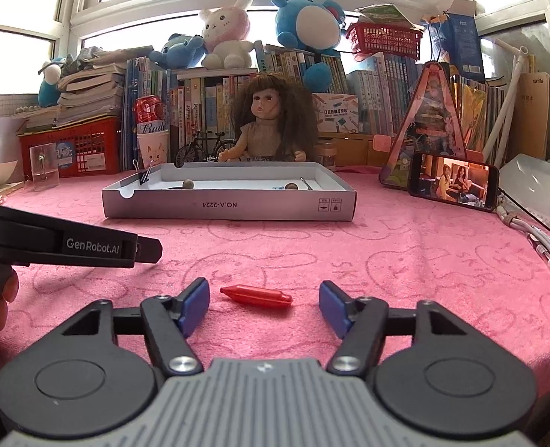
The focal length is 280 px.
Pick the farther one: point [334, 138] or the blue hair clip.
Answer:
I can't find the blue hair clip in this picture.
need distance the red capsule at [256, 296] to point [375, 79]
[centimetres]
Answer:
Around 66.4 cm
